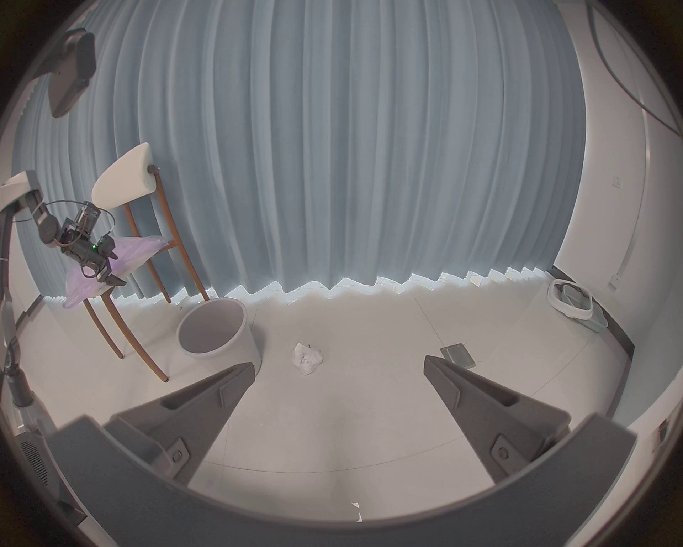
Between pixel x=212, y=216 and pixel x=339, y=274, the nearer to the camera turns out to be pixel x=212, y=216.
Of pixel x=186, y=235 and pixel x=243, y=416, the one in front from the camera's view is pixel x=243, y=416.
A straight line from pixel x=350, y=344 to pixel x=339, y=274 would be 38 cm long.
